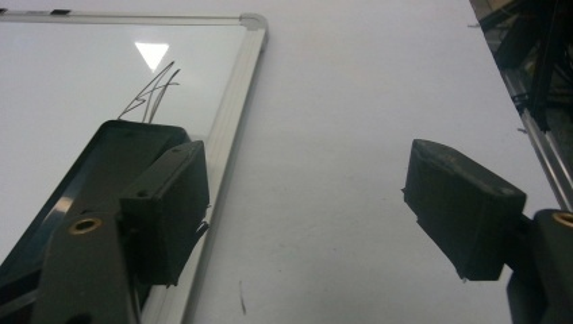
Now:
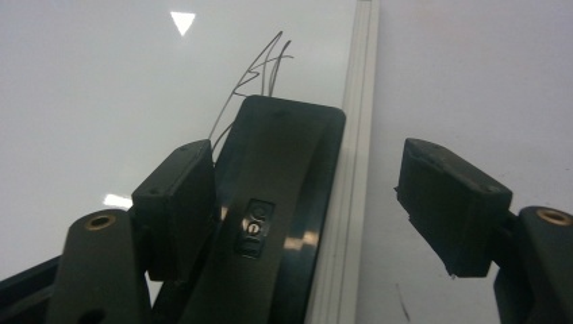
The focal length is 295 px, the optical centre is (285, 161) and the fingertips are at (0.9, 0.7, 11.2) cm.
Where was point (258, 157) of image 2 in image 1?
[100, 174]
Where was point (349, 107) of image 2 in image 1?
[217, 125]
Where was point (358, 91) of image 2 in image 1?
[229, 111]
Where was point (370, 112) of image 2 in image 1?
[235, 128]
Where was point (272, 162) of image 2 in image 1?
[111, 178]
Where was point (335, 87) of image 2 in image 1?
[210, 109]
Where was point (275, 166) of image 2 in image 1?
[112, 181]
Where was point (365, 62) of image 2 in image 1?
[239, 85]
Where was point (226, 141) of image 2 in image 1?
[75, 162]
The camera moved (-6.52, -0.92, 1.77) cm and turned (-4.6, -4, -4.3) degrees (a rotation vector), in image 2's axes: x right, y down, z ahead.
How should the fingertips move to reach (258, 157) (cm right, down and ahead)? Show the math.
Same point in image 1: (100, 174)
Lens distortion: small
Without the rotation = (100, 174) rotated by (4.6, 4, 4.3) degrees = (128, 138)
Parallax in x = 128 - 258 = -130 px
Pixels from centre = 128 - 285 = -157 px
Depth = (focal length * move right - pixels from centre * move ahead) / parallax = (295 * (-6.52) - (-157) * 1.77) / (-130) = (-1923.4 - (-277.89)) / (-130) = -1645.51 / (-130) = 12.7 cm
Right of the camera = (x - centre x) * depth / focal length = (258 - 285) * 12.7 / 295 = -1.2 cm
Down from the camera = (y - centre y) * depth / focal length = (157 - 161) * 12.7 / 295 = -0.2 cm
From the fingertips = (right, down, depth) - fingertips = (-1.2, -0.2, 12.7) - (0.9, 0.7, 11.2) = (-2.1, -0.9, 1.5) cm
Is that point where the fingertips would close? no
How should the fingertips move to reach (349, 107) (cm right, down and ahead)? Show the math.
Same point in image 1: (217, 125)
Lens distortion: small
Without the rotation = (217, 125) rotated by (4.6, 4, 4.3) degrees = (241, 97)
Parallax in x = 241 - 349 = -108 px
Pixels from centre = 241 - 285 = -44 px
Depth = (focal length * move right - pixels from centre * move ahead) / parallax = (295 * (-6.52) - (-44) * 1.77) / (-108) = (-1923.4 - (-77.88)) / (-108) = -1845.52 / (-108) = 17.1 cm
Right of the camera = (x - centre x) * depth / focal length = (349 - 285) * 17.1 / 295 = 3.7 cm
Down from the camera = (y - centre y) * depth / focal length = (107 - 161) * 17.1 / 295 = -3.1 cm
From the fingertips = (right, down, depth) - fingertips = (3.7, -3.1, 17.1) - (0.9, 0.7, 11.2) = (2.8, -3.8, 5.9) cm
Is that point where the fingertips would close? no
